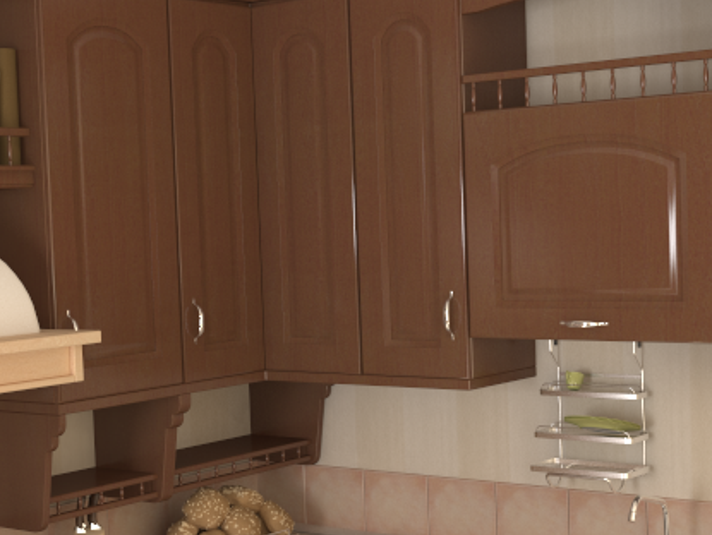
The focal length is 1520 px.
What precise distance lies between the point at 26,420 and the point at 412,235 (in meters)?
0.98

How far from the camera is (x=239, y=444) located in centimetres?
405

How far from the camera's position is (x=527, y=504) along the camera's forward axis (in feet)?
12.3

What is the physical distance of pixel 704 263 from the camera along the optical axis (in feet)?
10.3

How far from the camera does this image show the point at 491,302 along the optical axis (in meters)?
3.44

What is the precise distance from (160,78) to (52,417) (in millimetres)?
837

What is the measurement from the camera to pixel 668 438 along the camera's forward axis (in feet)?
11.6

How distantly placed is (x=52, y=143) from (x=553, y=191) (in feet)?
3.58

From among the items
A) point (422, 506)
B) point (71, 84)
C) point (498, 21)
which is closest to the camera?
point (71, 84)

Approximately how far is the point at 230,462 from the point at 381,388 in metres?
0.45

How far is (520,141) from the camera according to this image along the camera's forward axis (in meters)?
3.37

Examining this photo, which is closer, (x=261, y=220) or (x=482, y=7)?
(x=482, y=7)

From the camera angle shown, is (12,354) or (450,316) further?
(450,316)

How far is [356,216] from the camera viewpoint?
366 cm

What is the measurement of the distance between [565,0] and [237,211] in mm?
932

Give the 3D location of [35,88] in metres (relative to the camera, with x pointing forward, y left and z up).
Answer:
(3.26, 0.69, 0.39)

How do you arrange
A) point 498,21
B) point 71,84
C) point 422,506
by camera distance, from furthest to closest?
point 422,506 → point 498,21 → point 71,84

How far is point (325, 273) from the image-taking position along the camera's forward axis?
3722 millimetres

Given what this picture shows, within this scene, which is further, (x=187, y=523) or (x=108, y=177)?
(x=187, y=523)

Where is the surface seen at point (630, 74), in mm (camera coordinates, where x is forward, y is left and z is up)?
(3547, -626, 441)

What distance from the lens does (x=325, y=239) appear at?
372cm

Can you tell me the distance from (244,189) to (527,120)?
0.78 metres

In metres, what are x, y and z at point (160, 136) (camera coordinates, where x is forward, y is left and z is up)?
(3.54, 0.46, 0.31)
